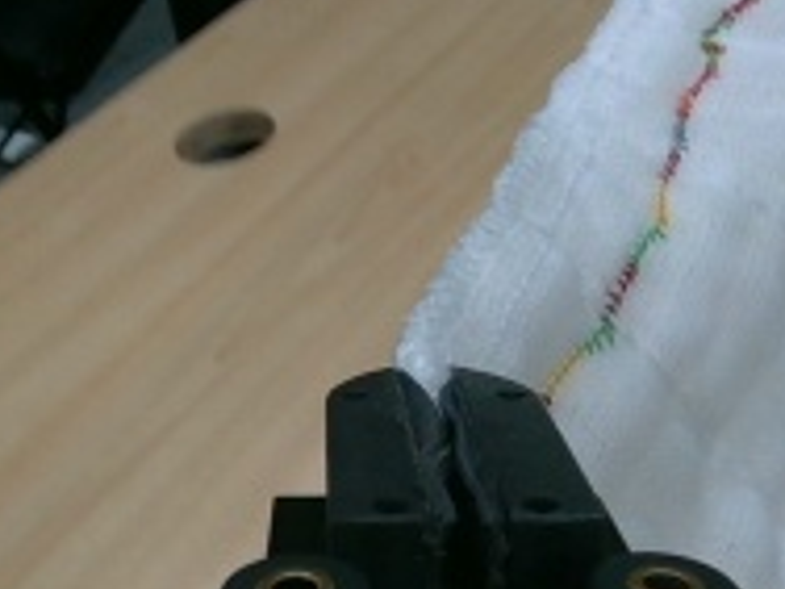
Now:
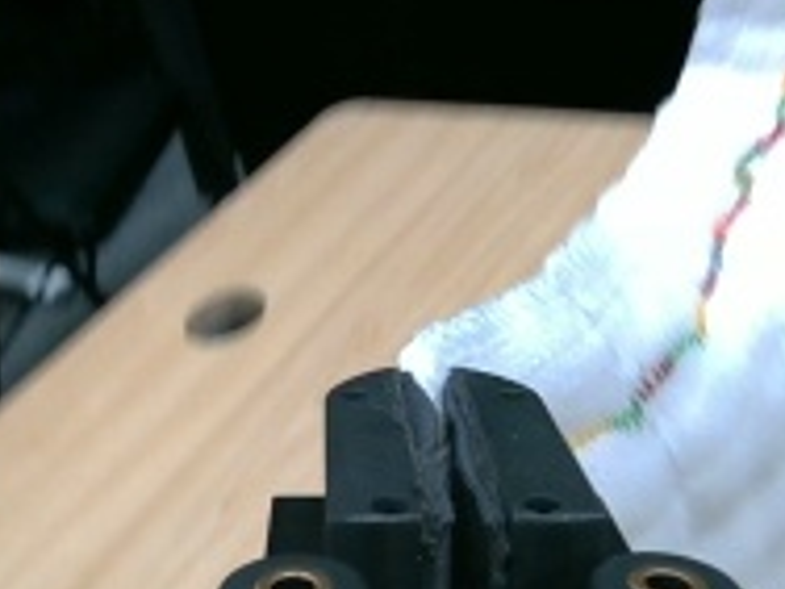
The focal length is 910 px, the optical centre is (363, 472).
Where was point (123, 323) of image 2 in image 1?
[99, 141]
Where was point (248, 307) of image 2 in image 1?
[252, 128]
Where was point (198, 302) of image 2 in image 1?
[189, 123]
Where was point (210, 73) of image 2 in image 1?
out of view
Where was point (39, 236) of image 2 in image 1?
[4, 77]
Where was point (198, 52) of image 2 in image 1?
out of view
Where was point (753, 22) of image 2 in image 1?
out of view
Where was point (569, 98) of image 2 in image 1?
out of view
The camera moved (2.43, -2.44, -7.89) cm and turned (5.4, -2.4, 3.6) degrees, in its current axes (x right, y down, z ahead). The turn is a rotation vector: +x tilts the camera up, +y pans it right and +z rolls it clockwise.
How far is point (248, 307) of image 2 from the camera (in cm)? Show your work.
In image 1: (252, 128)
Lens distortion: small
Corrected for the turn = (252, 128) rotated by (-5.4, 2.4, -3.6) degrees = (275, 230)
Disparity in y = 230 - 307 = -77 px
Pixels from centre = 230 - 472 = -242 px
Depth = (focal length · move down - pixels from centre · move ahead) / disparity = (910 · (-2.44) - (-242) · (-7.89)) / (-77) = (-2220.4 - 1909.38) / (-77) = -4129.78 / (-77) = 53.6 cm
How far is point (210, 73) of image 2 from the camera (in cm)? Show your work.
In image 1: out of view, so can't triangulate
Estimated depth ≈ 148.5 cm
